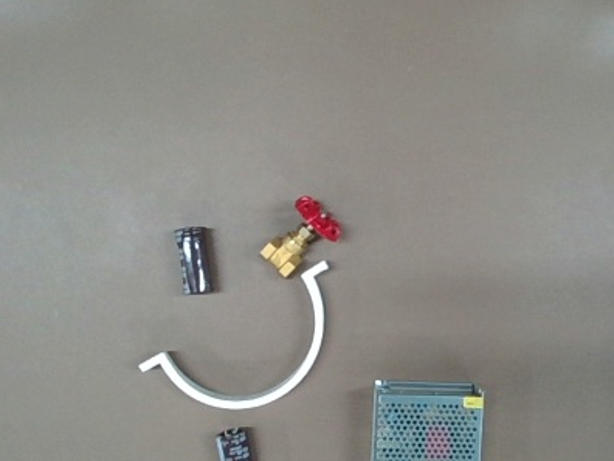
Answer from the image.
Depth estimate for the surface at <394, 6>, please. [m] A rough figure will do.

0.60 meters

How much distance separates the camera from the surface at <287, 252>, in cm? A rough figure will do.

56 centimeters

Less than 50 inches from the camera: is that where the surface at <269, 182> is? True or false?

true

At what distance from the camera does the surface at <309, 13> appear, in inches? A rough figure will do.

24 inches

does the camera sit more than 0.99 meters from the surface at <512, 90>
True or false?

false

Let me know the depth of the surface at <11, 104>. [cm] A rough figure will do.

60 centimeters

